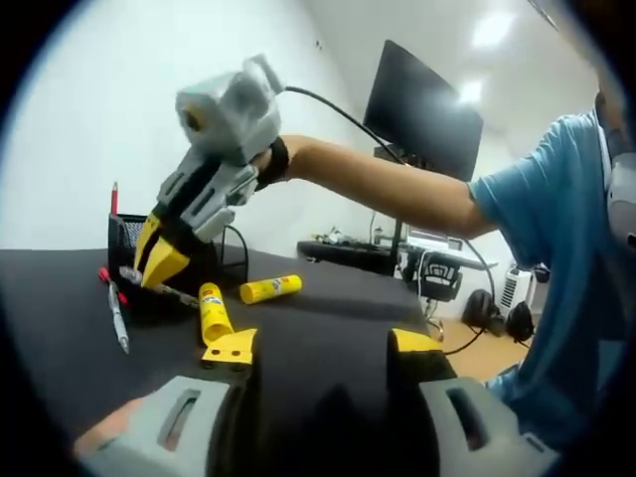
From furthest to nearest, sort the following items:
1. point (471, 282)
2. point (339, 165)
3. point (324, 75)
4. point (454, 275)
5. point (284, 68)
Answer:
1. point (471, 282)
2. point (454, 275)
3. point (324, 75)
4. point (284, 68)
5. point (339, 165)

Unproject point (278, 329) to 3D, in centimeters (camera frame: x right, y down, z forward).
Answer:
(-4.8, 10.2, 21.6)

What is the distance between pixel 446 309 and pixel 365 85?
2.633 meters

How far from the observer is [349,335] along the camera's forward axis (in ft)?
0.731

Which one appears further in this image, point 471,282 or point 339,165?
point 471,282

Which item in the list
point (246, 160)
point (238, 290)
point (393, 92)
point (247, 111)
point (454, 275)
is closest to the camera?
point (247, 111)

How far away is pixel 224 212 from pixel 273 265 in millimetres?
423

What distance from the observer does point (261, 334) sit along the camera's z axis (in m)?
0.197

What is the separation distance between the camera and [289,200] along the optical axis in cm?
124.4

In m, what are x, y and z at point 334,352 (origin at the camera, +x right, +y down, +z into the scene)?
(0.013, 0.111, 0.184)

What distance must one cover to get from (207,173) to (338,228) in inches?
74.68

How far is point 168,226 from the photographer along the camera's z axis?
132mm

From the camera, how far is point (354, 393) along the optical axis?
12.5cm

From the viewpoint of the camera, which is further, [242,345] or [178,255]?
[178,255]

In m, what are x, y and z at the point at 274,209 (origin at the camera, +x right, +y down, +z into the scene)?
(-0.255, -0.157, 1.126)

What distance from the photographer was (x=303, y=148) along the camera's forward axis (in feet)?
0.732

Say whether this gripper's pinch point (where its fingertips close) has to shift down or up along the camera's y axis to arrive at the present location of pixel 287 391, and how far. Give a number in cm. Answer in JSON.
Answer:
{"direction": "down", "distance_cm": 5.9}

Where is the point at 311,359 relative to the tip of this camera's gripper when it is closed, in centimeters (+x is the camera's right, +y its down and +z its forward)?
(-0.6, 5.9, 4.3)

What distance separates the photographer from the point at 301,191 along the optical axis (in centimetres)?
135.6

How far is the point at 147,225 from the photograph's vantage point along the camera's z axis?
0.136 metres

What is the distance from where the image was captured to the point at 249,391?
6.1cm

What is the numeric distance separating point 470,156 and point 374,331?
2.883ft

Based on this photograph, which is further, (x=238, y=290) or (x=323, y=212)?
(x=323, y=212)

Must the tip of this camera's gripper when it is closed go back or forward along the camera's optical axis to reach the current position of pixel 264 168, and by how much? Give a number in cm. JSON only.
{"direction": "forward", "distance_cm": 5.7}

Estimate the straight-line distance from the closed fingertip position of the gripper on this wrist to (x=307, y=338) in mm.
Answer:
100

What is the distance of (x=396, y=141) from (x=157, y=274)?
2.191 feet

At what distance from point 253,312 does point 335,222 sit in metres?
1.737
